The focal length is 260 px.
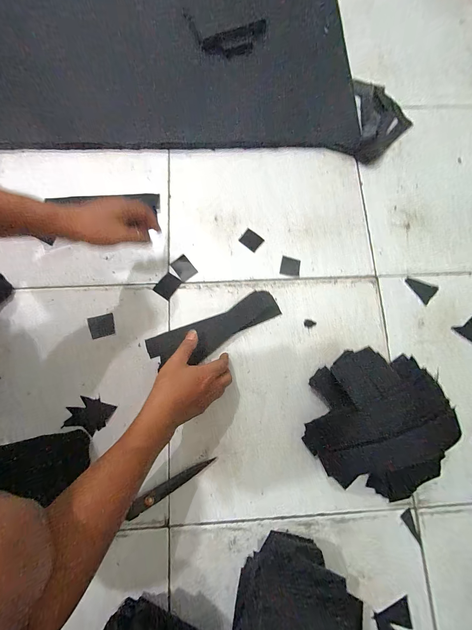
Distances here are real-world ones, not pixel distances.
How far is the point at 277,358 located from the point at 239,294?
0.135m

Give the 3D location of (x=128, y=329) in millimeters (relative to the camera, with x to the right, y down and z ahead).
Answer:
(-192, 26, 470)

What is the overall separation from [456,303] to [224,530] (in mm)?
568

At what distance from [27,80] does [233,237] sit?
1257 mm

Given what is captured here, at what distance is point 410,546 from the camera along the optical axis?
412 mm

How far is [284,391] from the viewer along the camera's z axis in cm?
45.5

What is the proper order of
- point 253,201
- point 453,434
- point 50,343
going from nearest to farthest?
point 453,434 < point 50,343 < point 253,201

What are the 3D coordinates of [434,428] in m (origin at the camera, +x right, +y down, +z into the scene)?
(0.299, 0.170, 0.396)

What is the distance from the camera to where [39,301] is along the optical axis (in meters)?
0.475

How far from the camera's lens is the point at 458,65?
0.709m

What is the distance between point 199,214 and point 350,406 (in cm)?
44.4

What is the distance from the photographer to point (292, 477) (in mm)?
429

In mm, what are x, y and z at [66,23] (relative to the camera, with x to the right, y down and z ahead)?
(-636, -1093, 989)

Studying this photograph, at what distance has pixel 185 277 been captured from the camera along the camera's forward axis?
1.630 ft

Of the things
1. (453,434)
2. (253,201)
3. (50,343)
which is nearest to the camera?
(453,434)

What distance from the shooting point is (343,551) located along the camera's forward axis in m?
0.411

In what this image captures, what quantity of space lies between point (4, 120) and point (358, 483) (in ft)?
5.628

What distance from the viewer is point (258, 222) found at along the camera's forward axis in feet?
1.698

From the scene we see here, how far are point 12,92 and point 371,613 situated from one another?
6.042 feet

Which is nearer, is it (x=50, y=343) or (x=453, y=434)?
(x=453, y=434)

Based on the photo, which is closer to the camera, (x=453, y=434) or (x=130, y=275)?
(x=453, y=434)

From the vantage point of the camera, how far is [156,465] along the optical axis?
42.3cm

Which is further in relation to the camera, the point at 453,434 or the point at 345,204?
the point at 345,204
